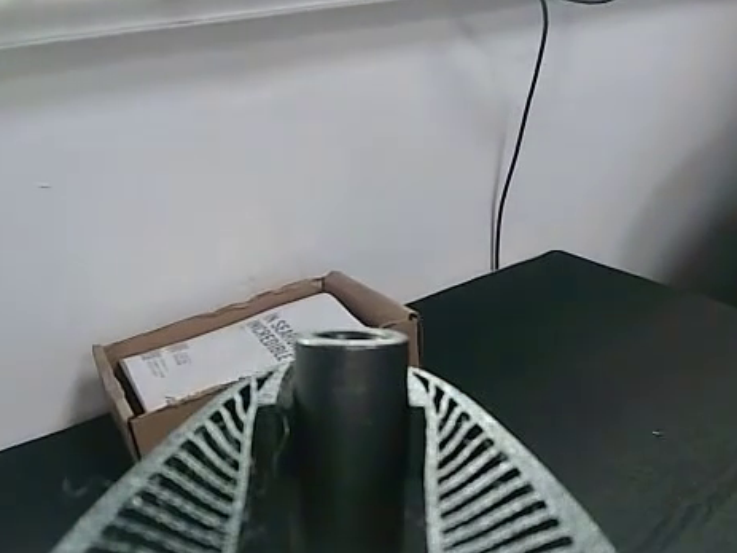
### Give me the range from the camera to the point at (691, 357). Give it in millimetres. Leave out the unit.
479

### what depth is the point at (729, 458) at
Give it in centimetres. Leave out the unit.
38.3

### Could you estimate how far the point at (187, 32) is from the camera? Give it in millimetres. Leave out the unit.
463

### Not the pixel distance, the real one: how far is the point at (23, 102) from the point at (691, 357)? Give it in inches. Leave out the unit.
17.6

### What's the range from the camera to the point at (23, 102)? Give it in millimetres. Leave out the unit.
429

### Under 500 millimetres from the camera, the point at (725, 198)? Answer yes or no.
no

